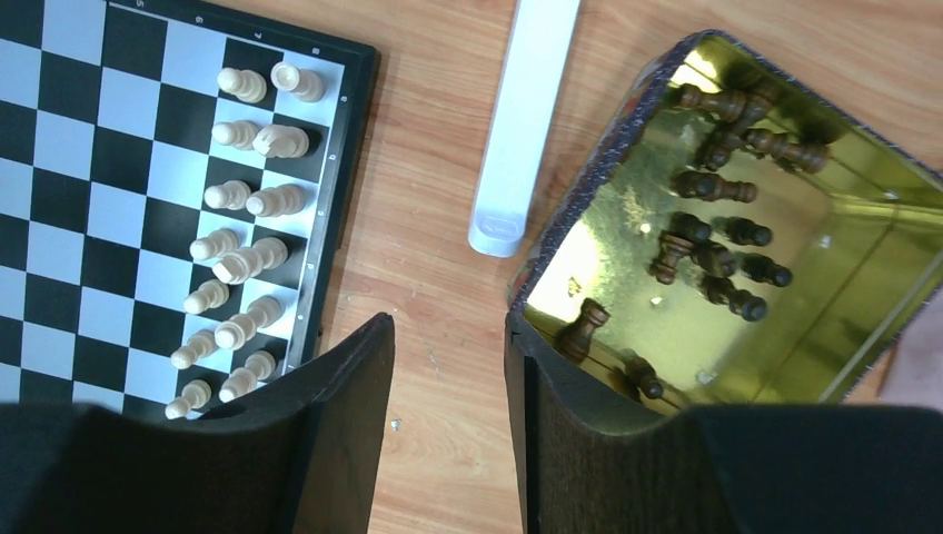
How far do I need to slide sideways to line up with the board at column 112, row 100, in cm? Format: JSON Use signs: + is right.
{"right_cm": -18.8}

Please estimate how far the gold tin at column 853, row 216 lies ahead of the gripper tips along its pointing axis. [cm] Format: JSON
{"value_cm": 11.7}

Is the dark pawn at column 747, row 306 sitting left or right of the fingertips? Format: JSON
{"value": "right"}

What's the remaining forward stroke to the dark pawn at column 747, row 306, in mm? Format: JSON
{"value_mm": 57}

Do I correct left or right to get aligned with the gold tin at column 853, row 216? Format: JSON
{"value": "right"}

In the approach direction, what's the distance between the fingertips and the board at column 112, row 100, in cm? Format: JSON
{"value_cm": 15.3}

